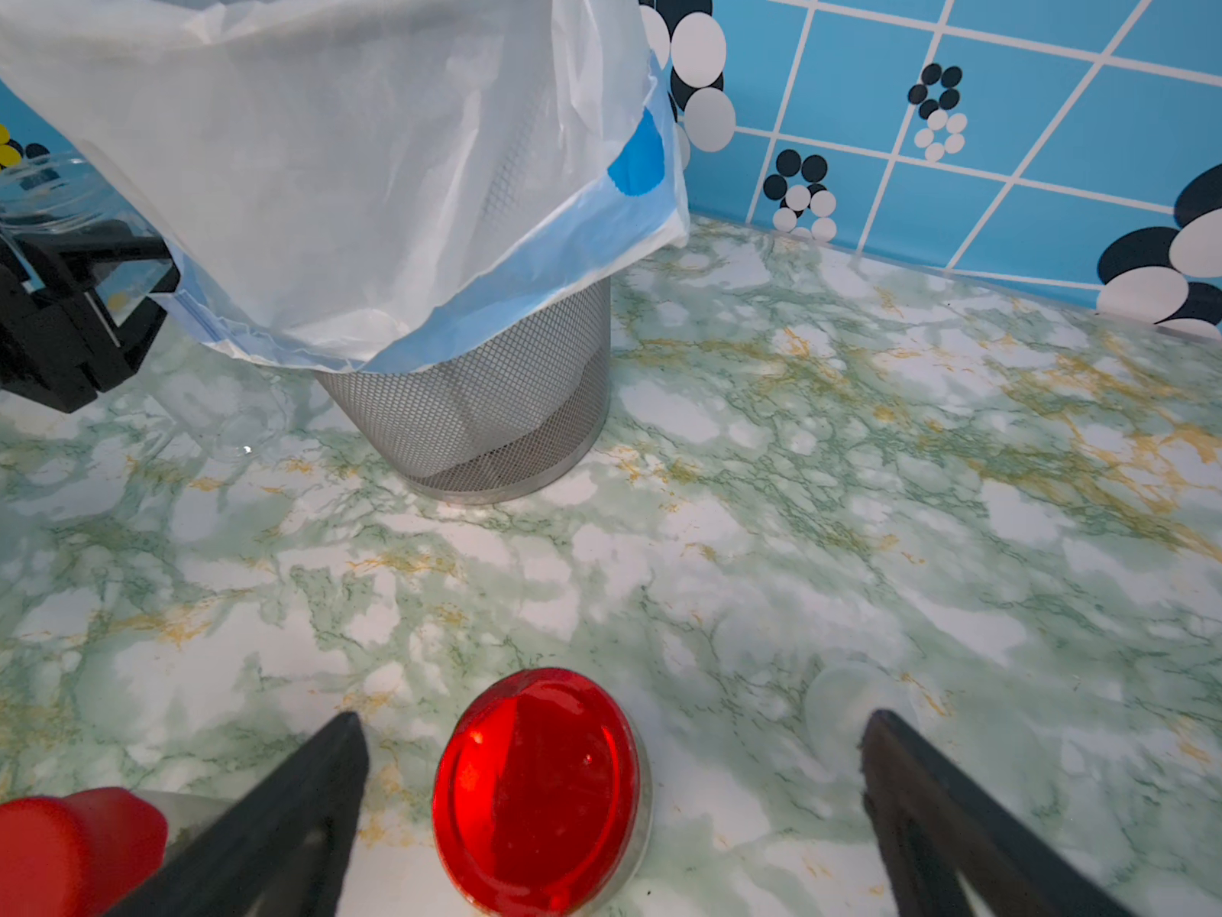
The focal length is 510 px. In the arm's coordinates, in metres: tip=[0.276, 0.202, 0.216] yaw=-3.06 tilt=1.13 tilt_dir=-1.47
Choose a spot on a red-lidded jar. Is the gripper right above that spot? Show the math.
Red-lidded jar: at (541, 793)
Where the gripper would land: (612, 792)
Gap right in the image ≈ -0.021 m
Gap up in the image ≈ 0.000 m
Image right, in the arm's axes = (cos(yaw), sin(yaw)) = (cos(-3.06), sin(-3.06)) = (-0.997, -0.082)
Image up, in the arm's axes = (-sin(yaw), cos(yaw)) = (0.082, -0.997)
Move = gap right × image right + gap up × image up = -0.021 × (-0.997, -0.082) + 0.000 × (0.082, -0.997) = (0.021, 0.002) m
Goal = tip + move = (0.276, 0.202) + (0.021, 0.002) = (0.297, 0.204) m
Length of the move = √(0.021² + 0.002²) = 0.021 m
Lined up (within 0.02 m)? 0.021 ≥ 0.02, so no
